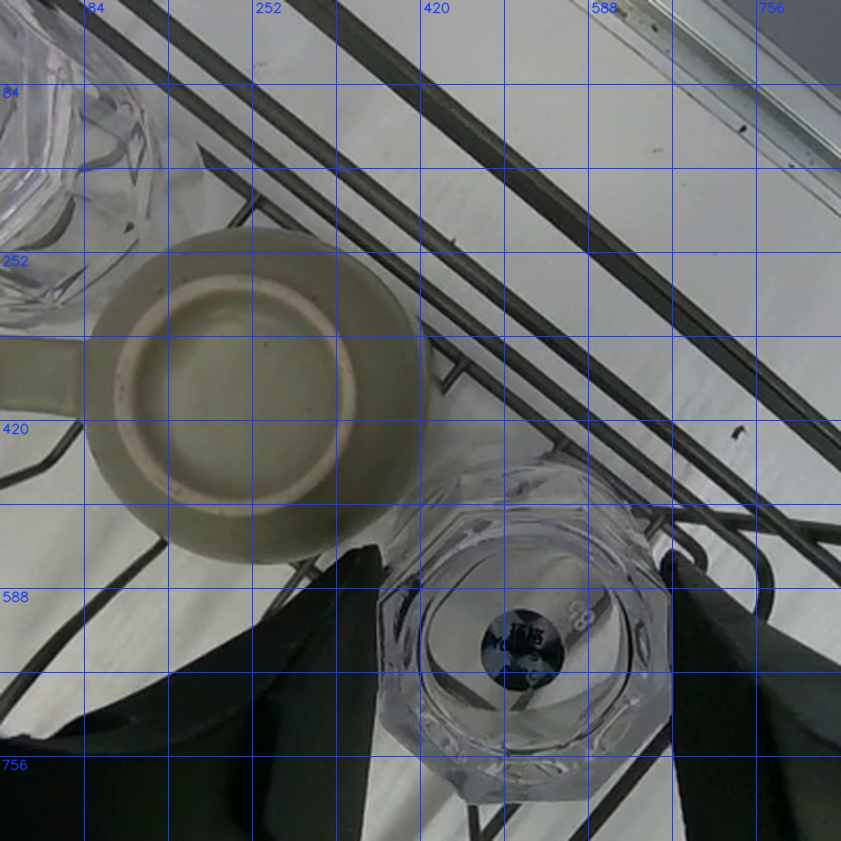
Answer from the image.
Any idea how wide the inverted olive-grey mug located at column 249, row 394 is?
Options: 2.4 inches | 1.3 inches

2.4 inches

